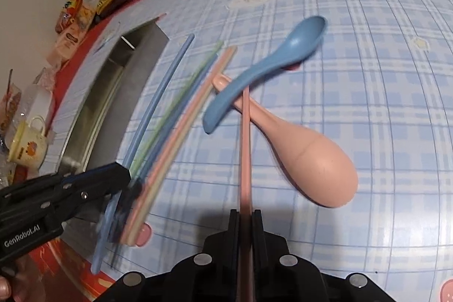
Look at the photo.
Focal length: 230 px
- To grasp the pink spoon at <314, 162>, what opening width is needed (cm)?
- 3.1cm
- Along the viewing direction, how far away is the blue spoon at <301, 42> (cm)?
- The depth is 18.0cm.
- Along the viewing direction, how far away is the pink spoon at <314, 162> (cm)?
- About 13.3cm.
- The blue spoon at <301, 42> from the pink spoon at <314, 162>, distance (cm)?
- It's about 11.6cm.
